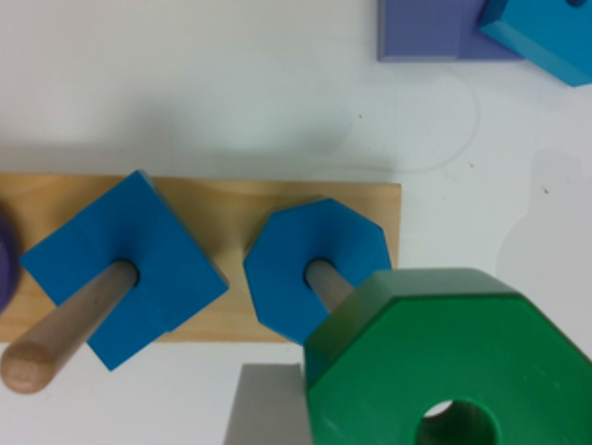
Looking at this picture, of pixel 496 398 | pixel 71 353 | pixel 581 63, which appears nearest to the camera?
pixel 496 398

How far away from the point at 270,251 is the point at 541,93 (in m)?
0.18

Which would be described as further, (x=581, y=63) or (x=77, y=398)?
(x=77, y=398)

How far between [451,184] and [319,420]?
24.8 cm

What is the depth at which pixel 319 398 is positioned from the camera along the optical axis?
114mm

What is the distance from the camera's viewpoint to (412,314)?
0.11 meters

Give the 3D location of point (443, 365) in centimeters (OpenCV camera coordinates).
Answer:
(2.7, 2.6, 11.3)

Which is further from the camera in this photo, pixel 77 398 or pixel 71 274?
pixel 77 398

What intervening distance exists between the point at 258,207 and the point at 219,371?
98 millimetres

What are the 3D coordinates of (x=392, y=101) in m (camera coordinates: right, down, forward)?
(0.053, -0.067, 0.334)

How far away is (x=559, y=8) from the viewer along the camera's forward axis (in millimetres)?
309

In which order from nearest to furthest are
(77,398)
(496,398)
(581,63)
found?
1. (496,398)
2. (581,63)
3. (77,398)

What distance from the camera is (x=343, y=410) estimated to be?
0.11 metres

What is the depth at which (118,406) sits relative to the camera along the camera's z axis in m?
0.34

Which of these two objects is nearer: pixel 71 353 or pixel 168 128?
pixel 71 353

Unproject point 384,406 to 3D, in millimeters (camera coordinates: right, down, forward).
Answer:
(17, 35, 114)

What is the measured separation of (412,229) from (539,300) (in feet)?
0.28

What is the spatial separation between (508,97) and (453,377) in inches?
10.28

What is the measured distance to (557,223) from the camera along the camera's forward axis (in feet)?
1.14

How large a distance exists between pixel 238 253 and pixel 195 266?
42mm

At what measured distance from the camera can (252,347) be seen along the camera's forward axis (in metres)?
0.34

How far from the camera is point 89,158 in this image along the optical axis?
32.3cm

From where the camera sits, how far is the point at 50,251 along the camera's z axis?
0.28 meters
